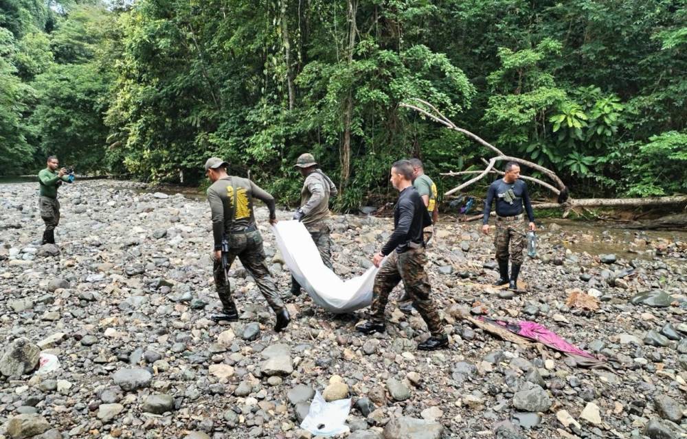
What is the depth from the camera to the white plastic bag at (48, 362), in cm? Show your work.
Opposite edges: (39, 363), (60, 363)
Physical span parallel to the image plane ~ 20.3 cm
Span in the image = 60 - 39 = 21 px
Focal length ~ 410 px
Distance from the camera = focal length * physical span / span in the image = 410 * 20.3 / 21 = 396.3 cm
